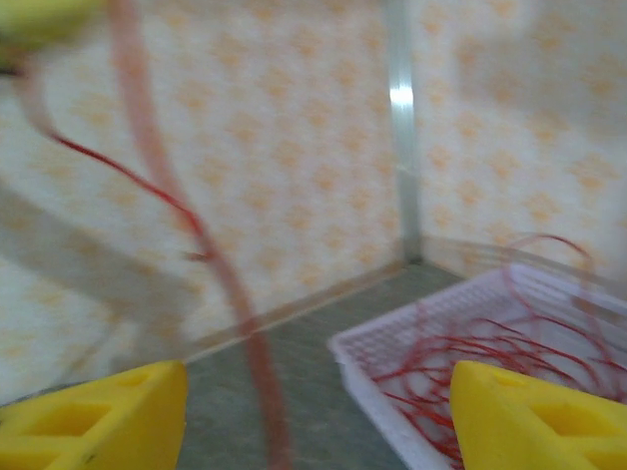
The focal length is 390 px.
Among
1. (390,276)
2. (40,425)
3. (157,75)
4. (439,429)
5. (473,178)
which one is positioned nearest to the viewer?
(40,425)

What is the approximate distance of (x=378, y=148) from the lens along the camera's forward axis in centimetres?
80.0

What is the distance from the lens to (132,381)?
0.080m

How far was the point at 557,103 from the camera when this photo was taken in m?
0.529

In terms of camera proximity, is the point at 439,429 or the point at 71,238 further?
the point at 71,238

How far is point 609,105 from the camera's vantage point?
474mm

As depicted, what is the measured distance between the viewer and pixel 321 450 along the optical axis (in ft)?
1.448

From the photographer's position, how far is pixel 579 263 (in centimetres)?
56.5

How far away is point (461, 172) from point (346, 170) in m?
0.218

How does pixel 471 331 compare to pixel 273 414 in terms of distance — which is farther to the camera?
pixel 471 331

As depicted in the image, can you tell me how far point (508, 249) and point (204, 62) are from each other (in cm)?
59.8

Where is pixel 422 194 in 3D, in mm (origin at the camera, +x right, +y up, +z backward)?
(235, 88, -834)

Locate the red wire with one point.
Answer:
(227,286)

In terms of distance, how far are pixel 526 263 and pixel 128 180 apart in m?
0.663

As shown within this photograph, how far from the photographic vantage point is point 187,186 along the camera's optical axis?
25.66 inches

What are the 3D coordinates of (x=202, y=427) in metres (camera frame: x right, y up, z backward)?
(-0.143, -0.247, -0.501)

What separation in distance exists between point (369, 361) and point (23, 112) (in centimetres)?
57.9

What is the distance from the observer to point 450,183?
753 mm
